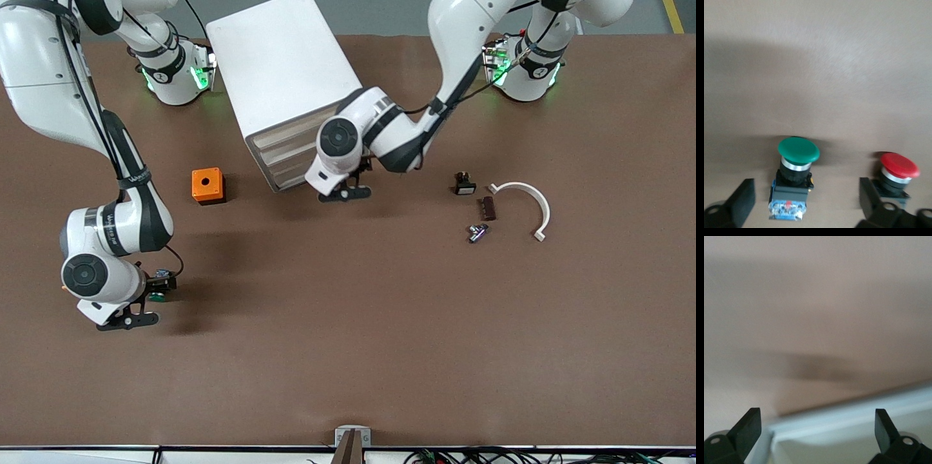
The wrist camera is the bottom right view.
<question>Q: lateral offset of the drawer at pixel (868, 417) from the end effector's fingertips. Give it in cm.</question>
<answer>That's 5.6 centimetres right.</answer>
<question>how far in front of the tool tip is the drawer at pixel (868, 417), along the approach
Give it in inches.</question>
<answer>The drawer at pixel (868, 417): 2.5 inches.</answer>
